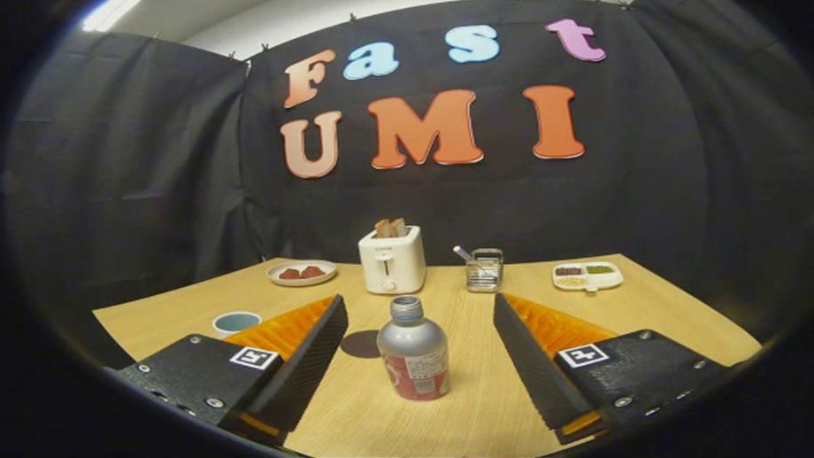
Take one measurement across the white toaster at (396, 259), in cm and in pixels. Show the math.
Actual size: about 14.9 cm
Edge pixels: (361, 264), (424, 256)
Apparent size = sqrt((424 - 361)^2 + (264 - 256)^2) = 64 px
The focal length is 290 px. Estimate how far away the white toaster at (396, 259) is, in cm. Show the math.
Depth = focal length * actual size / apparent size = 290 * 14.9 / 64 = 67.5 cm
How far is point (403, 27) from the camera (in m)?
0.911
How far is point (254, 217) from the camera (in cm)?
114.3
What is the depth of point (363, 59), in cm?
96.4
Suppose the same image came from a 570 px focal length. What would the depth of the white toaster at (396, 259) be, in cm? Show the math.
Depth = focal length * actual size / apparent size = 570 * 14.9 / 64 = 132.7 cm
